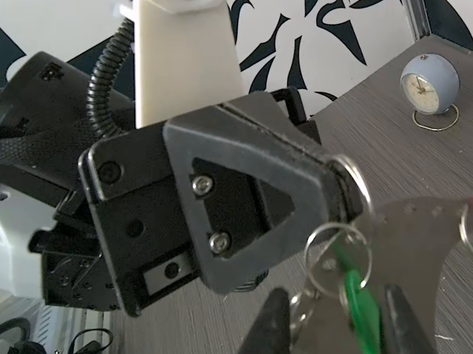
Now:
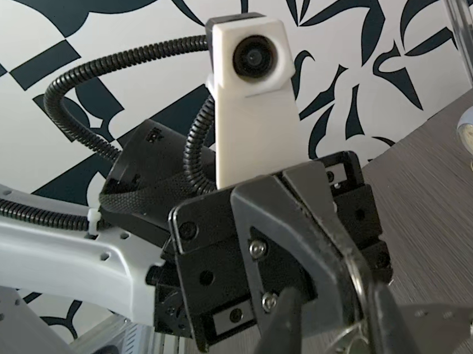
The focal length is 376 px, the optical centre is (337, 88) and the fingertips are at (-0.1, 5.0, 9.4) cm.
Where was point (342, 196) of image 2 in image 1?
[295, 125]
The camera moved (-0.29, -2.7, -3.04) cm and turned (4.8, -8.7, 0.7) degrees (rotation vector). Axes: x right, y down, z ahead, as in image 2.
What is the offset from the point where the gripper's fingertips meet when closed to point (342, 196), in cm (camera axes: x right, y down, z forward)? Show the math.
Match in image 1: (295, 125)
Lens distortion: small, but non-square pixels can throw off triangulation
Estimated depth ≈ 21.0 cm
Right of the camera ≈ 0.3 cm
Down from the camera ≈ 5.7 cm
Offset = (right, down, depth) − fingertips = (0.3, 5.7, 21.0) − (-0.1, 5.0, 9.4) = (0.4, 0.7, 11.6) cm
Would the fingertips close on that exact spot? no
